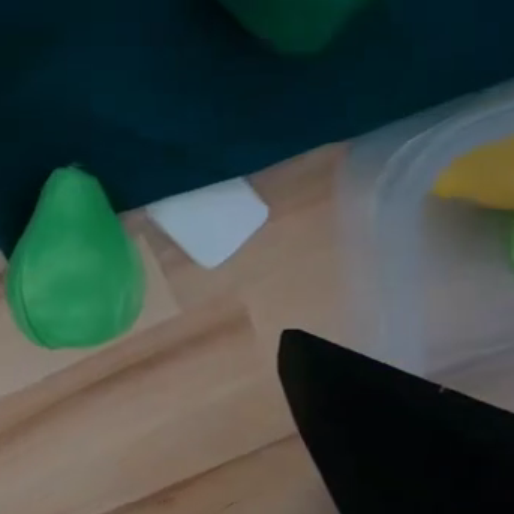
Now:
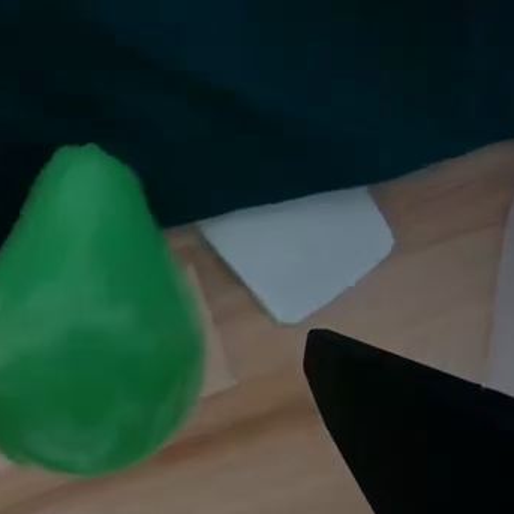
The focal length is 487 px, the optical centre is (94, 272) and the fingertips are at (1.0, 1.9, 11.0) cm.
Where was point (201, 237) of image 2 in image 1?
[147, 216]
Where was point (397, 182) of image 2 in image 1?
[261, 173]
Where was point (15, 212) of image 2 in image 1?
[35, 208]
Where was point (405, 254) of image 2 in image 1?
[277, 218]
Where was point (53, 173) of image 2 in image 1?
[56, 186]
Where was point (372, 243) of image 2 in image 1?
[254, 213]
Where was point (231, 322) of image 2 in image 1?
[173, 270]
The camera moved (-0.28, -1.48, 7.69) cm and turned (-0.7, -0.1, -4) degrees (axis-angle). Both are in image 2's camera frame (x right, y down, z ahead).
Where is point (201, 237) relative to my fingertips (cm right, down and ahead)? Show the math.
In image 1: (147, 216)
Lens distortion: small
With the camera's turn undone = (147, 216) rotated by (0.7, 0.1, 4) degrees = (152, 214)
Shift in x = 152 − 201 = -49 px
Pixels from centre = 152 − 94 = 58 px
Depth = (focal length × move right − pixels from centre × move ahead) ÷ shift = (487 × (-0.28) − 58 × 7.69) ÷ (-49) = (-136.36 − 446.02) ÷ (-49) = -582.38 ÷ (-49) = 11.9 cm
Right of the camera = (x − centre x) × depth ÷ focal length = (201 − 94) × 11.9 ÷ 487 = 2.6 cm
Down from the camera = (y − centre y) × depth ÷ focal length = (237 − 272) × 11.9 ÷ 487 = -0.9 cm
Offset = (right, down, depth) − fingertips = (2.6, -0.9, 11.9) − (1.0, 1.9, 11.0) = (1.6, -2.8, 0.9) cm
Would the fingertips close on that exact spot? no
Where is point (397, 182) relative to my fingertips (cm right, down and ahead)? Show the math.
In image 1: (261, 173)
Lens distortion: small
With the camera's turn undone = (261, 173) rotated by (0.7, 0.1, 4) degrees = (269, 179)
Shift in x = 269 − 397 = -128 px
Pixels from centre = 269 − 94 = 175 px
Depth = (focal length × move right − pixels from centre × move ahead) ÷ shift = (487 × (-0.28) − 175 × 7.69) ÷ (-128) = (-136.36 − 1345.75) ÷ (-128) = -1482.11 ÷ (-128) = 11.6 cm
Right of the camera = (x − centre x) × depth ÷ focal length = (397 − 94) × 11.6 ÷ 487 = 7.2 cm
Down from the camera = (y − centre y) × depth ÷ focal length = (182 − 272) × 11.6 ÷ 487 = -2.1 cm
Offset = (right, down, depth) − fingertips = (7.2, -2.1, 11.6) − (1.0, 1.9, 11.0) = (6.2, -4.0, 0.6) cm
Would the fingertips close on that exact spot? no
